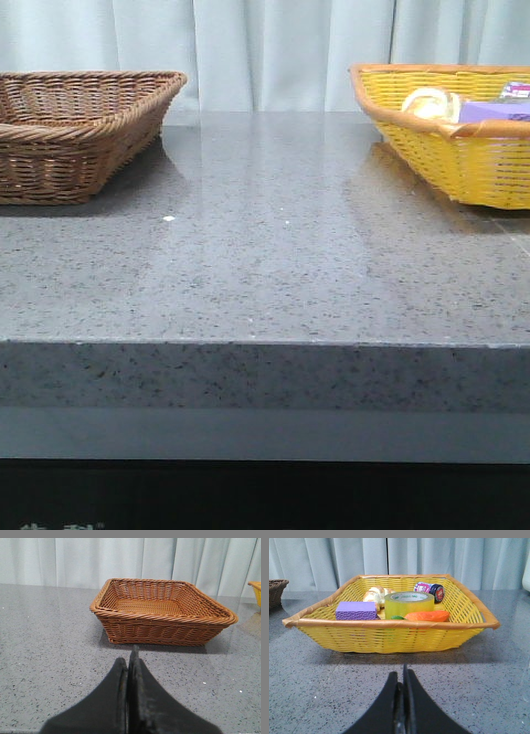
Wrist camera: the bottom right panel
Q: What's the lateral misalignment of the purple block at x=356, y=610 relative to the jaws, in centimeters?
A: Left: 6.8 cm
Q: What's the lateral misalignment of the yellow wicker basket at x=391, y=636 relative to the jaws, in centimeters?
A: Left: 1.4 cm
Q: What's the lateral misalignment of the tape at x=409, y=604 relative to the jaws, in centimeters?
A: Right: 1.7 cm
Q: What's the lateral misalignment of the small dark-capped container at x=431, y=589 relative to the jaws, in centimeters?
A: Right: 8.1 cm
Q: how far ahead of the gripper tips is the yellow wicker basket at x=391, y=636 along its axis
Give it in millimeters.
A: 161 mm
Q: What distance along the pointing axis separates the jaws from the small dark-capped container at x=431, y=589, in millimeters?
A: 441 mm
